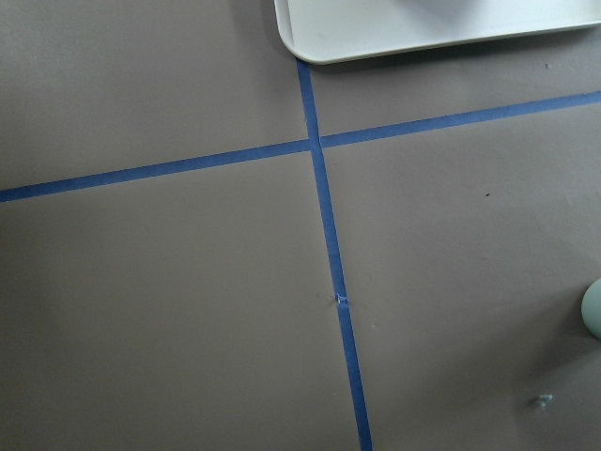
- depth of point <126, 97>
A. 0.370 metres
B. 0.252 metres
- A. 0.370 metres
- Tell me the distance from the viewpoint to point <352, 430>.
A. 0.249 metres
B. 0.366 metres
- B. 0.366 metres
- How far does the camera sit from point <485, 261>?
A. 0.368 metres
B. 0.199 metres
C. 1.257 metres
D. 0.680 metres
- A. 0.368 metres
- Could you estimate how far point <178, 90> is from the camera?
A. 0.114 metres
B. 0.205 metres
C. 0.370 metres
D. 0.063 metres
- C. 0.370 metres
